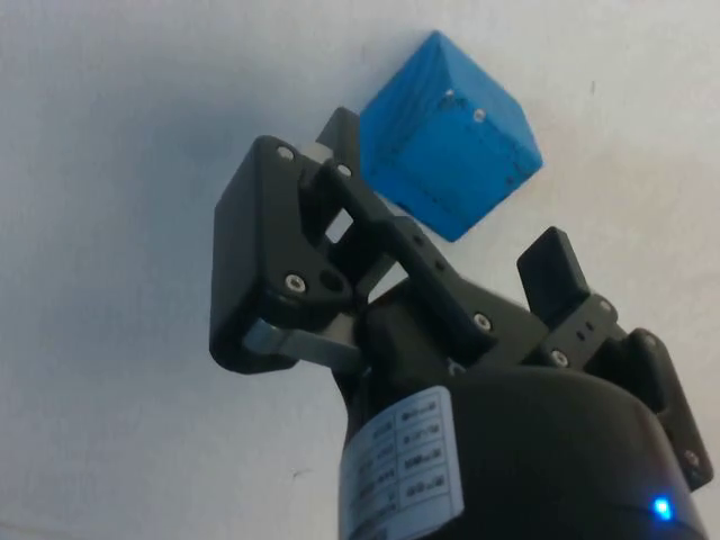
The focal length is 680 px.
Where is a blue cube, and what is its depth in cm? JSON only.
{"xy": [448, 146], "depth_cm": 24.6}
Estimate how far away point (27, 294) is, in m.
0.359
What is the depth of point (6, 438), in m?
0.442
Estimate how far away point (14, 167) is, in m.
0.308
